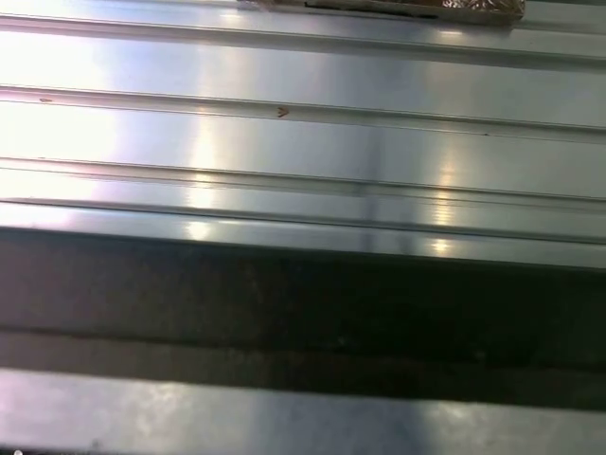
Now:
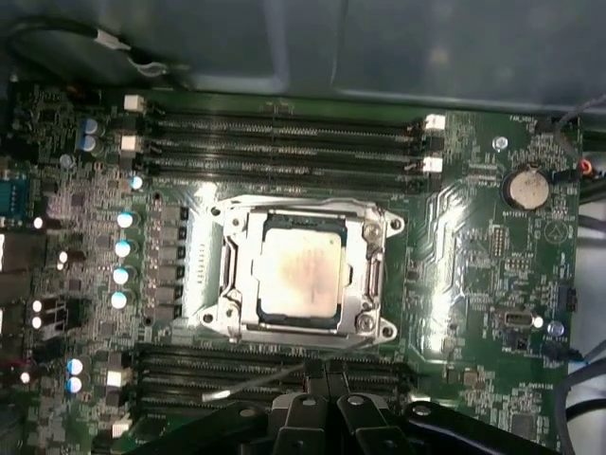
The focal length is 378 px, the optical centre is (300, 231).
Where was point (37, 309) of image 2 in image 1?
out of view
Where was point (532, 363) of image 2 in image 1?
out of view
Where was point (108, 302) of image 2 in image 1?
out of view
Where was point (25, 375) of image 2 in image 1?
out of view
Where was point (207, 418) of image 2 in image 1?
on the gripper
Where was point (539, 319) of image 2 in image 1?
out of view
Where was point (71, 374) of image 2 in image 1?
out of view
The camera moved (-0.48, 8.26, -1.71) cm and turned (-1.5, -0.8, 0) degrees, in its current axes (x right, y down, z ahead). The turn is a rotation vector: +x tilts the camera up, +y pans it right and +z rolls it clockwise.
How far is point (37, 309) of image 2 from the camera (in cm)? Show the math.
In image 1: out of view, so can't triangulate
Depth ≈ 18.6 cm
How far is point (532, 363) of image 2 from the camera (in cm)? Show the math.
In image 1: out of view, so can't triangulate
Depth ≈ 19.5 cm
